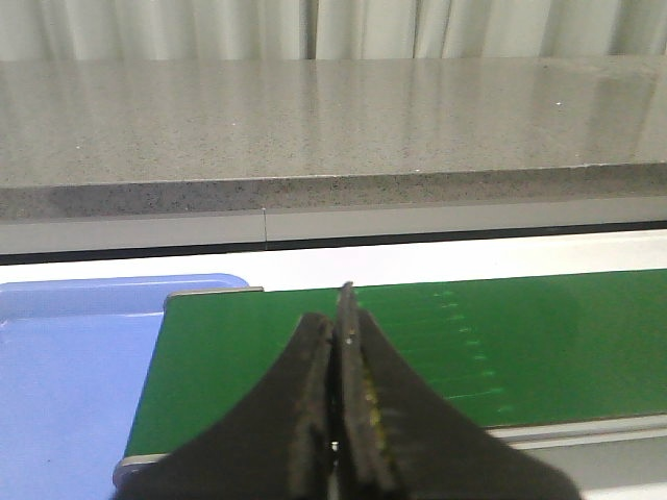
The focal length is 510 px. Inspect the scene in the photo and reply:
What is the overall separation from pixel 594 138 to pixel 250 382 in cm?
58.2

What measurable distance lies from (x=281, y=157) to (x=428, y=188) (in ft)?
0.590

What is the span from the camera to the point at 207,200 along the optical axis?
56.8 cm

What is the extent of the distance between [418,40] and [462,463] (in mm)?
1168

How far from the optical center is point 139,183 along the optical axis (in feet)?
1.807

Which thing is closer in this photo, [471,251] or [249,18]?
[471,251]

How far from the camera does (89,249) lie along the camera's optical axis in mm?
582

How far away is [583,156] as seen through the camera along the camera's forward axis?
631 mm

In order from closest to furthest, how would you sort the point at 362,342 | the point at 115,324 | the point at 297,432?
the point at 297,432 < the point at 362,342 < the point at 115,324

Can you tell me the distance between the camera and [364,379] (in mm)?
84

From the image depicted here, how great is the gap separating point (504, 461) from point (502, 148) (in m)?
0.646

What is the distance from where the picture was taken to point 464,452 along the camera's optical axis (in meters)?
0.064

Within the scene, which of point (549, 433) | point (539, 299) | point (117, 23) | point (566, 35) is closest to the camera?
point (549, 433)

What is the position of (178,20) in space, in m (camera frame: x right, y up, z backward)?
(-0.321, 0.426, -1.062)

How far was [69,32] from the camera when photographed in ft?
3.470

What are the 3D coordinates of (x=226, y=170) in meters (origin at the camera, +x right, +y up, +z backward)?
(-0.123, 0.064, -0.582)

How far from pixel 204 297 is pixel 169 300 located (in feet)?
0.090

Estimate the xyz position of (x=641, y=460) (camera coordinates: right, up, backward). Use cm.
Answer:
(20.5, -15.6, -34.3)

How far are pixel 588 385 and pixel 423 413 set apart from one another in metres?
0.315

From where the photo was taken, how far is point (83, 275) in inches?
21.95

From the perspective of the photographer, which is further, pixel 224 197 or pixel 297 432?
pixel 224 197

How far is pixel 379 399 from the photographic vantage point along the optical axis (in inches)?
3.02

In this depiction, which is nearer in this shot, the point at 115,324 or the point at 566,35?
the point at 115,324
